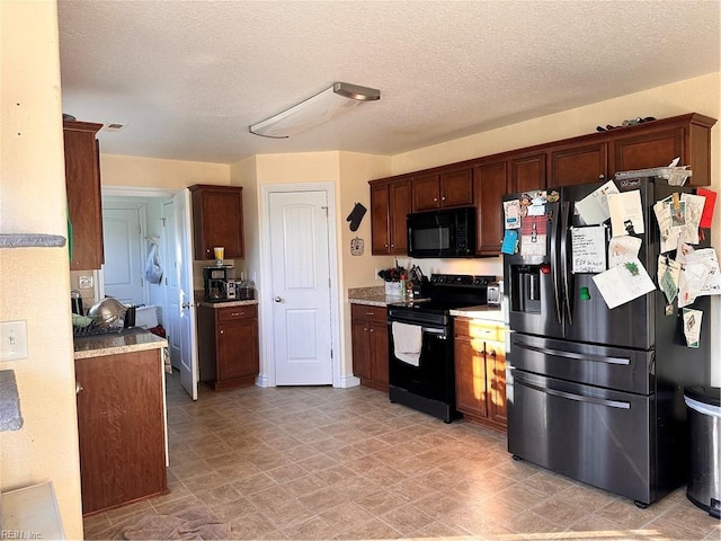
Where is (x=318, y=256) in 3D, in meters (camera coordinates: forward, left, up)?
(5.31, 0.44, 0.15)

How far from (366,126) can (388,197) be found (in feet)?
3.65

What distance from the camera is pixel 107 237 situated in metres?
7.37

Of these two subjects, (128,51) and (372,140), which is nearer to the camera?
(128,51)

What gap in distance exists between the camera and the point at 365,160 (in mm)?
5430

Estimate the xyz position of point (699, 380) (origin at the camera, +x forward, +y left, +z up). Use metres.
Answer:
(3.02, -2.00, -0.65)

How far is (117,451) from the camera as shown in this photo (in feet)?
9.41

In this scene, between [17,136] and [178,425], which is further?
[178,425]

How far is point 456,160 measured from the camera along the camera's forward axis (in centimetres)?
483

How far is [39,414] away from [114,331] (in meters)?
1.90

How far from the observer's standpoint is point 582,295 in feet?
9.46

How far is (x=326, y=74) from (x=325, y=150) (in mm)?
2226

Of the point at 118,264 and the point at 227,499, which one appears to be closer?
the point at 227,499

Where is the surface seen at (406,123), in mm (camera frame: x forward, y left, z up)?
(4160, -371, 1196)

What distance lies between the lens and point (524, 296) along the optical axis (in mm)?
3246

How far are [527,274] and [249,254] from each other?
10.6 ft

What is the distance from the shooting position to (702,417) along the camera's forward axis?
2.70 m

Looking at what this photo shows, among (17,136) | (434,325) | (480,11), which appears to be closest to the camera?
(17,136)

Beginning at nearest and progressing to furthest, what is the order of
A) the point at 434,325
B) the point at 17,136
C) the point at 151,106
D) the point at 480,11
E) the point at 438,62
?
the point at 17,136
the point at 480,11
the point at 438,62
the point at 151,106
the point at 434,325

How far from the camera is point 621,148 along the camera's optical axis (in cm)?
327

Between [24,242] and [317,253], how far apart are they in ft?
13.3

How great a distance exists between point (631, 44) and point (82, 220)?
304 cm

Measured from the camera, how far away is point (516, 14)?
226 cm
